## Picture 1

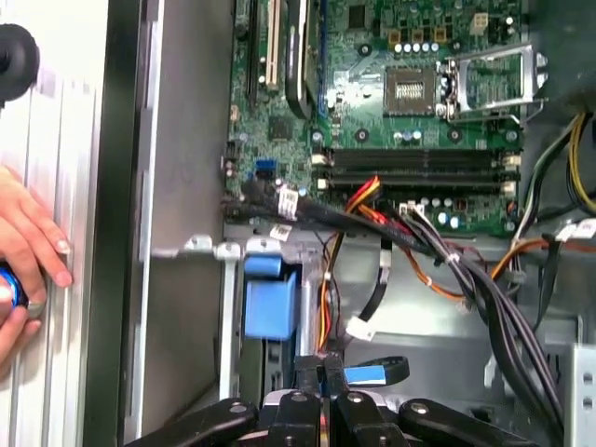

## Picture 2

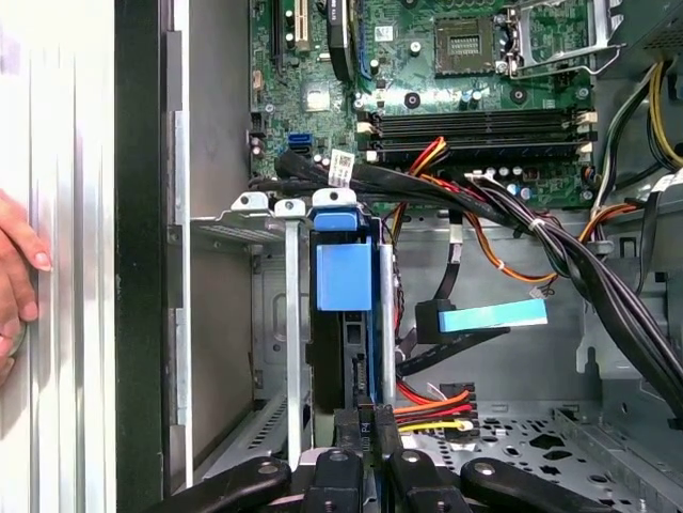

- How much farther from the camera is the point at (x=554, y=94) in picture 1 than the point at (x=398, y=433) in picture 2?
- 12.4 cm
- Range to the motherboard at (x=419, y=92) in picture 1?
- approximately 30.4 cm
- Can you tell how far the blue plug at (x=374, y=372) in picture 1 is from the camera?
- approximately 15.6 cm
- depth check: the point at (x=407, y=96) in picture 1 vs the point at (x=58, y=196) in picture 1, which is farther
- the point at (x=58, y=196) in picture 1
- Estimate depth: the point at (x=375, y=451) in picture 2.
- approximately 14.0 cm
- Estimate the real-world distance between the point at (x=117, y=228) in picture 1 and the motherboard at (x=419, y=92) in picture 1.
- approximately 25.3 cm
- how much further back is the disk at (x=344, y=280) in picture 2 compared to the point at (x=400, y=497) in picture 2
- approximately 7.0 cm
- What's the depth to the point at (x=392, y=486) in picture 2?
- approximately 10.6 cm
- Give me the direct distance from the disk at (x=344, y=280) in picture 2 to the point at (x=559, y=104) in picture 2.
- approximately 23.2 cm
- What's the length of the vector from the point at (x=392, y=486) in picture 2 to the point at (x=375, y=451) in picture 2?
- approximately 3.5 cm
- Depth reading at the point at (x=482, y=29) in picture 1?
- approximately 29.0 cm
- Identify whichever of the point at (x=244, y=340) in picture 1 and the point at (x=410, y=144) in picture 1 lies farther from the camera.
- the point at (x=410, y=144) in picture 1
